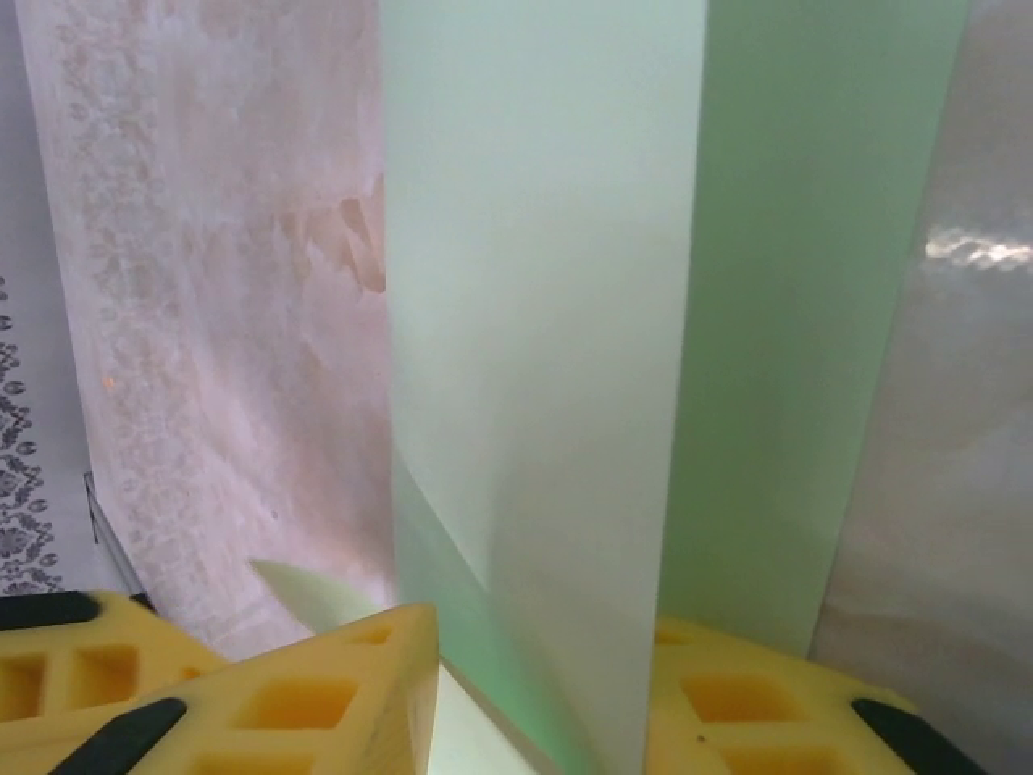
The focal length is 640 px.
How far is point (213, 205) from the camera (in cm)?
20.9
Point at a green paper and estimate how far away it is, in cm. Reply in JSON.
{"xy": [823, 92], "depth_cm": 6.6}
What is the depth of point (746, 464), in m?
0.081
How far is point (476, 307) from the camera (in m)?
0.110
